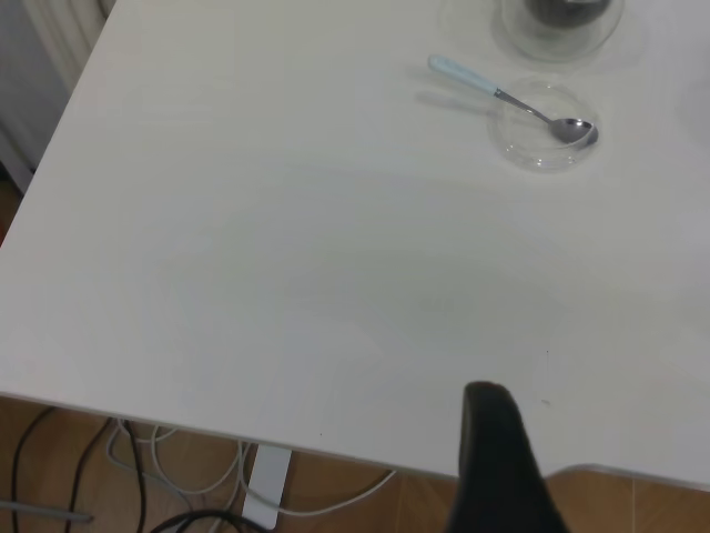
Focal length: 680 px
[INFO] farther object (the spoon at (506, 97) | the point at (159, 343)): spoon at (506, 97)
[INFO] the point at (50, 473) z-depth (centimeters): 118.6
[INFO] Distance (the spoon at (506, 97), the point at (297, 199)) (centimeters): 19.7
[INFO] which farther the point at (399, 72) or the point at (57, 506): point at (57, 506)
[INFO] estimated depth of the point at (135, 48) (centimeters): 60.3
[INFO] the point at (297, 199) camera range (centimeters): 53.5
[INFO] the point at (617, 30) depth from viewpoint (centimeters): 60.8
